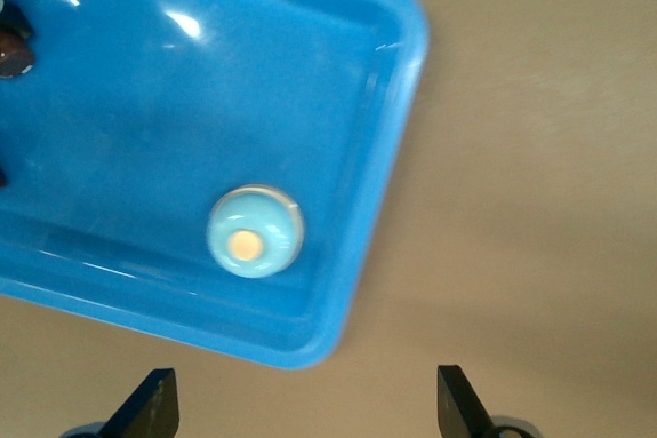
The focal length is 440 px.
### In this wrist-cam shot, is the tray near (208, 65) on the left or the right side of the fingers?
Left.

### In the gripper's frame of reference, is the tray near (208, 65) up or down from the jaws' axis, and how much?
Move 142mm up.

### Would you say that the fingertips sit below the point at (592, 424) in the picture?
No.

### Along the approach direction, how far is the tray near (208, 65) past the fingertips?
The tray near (208, 65) is 147mm ahead.

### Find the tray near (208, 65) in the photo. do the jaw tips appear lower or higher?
The jaw tips are lower in the photo.

